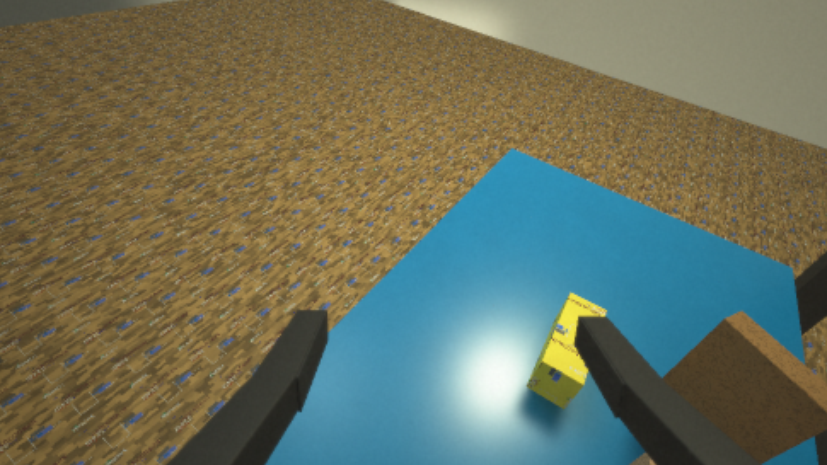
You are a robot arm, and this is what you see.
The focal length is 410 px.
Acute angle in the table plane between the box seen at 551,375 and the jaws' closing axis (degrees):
60
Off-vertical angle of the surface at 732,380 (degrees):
0
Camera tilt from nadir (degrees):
47
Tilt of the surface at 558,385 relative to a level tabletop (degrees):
90
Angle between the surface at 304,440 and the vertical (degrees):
90
